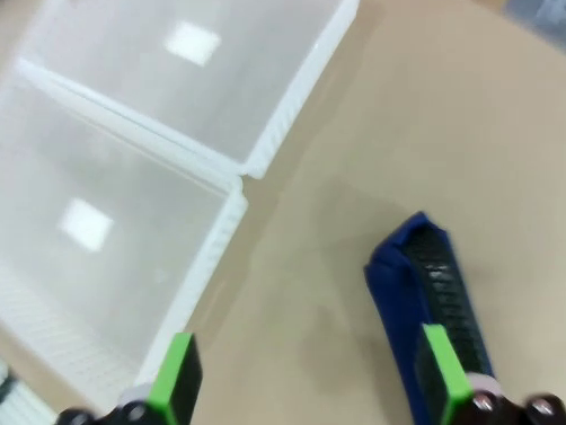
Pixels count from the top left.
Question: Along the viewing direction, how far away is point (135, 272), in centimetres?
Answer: The camera is 36.3 cm from point (135, 272).

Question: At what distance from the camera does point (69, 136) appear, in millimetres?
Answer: Somewhere near 394 mm.

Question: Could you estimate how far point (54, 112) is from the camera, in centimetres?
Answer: Around 40.1 cm.

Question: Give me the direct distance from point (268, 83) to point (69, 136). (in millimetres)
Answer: That's roughly 220 mm.

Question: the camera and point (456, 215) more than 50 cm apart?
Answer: No.

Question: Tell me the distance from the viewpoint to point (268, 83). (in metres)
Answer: The depth is 0.367 m.

